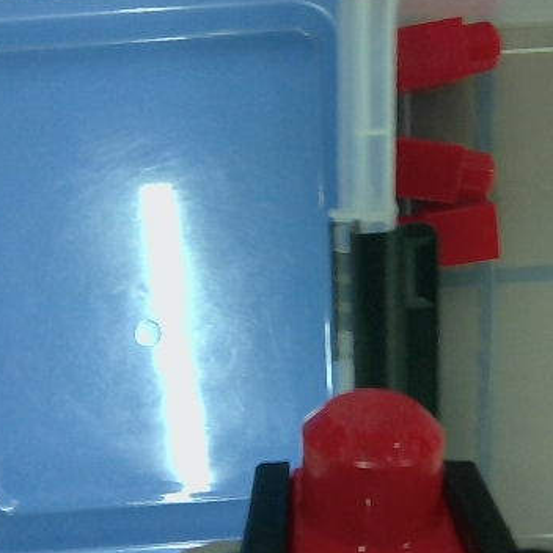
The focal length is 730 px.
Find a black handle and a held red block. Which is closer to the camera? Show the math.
Black handle: at (399, 321), depth ≈ 25.7 cm
Held red block: at (371, 486), depth ≈ 12.4 cm
Depths: 12.4 < 25.7
Closer: held red block
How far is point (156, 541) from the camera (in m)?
0.434
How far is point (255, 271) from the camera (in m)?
0.429
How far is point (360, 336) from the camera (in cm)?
25.5
